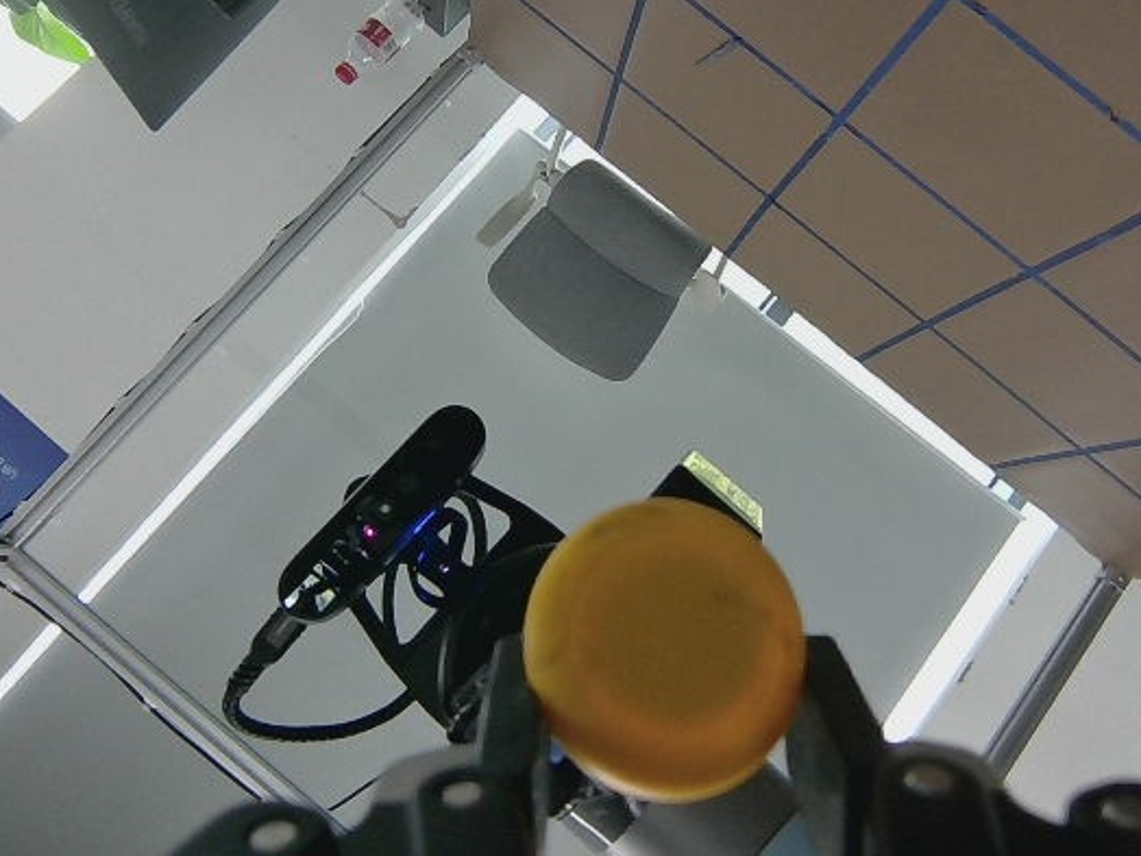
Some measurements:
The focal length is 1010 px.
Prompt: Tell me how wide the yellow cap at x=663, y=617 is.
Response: 4.1 centimetres

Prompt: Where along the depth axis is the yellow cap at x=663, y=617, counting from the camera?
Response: 15.2 centimetres

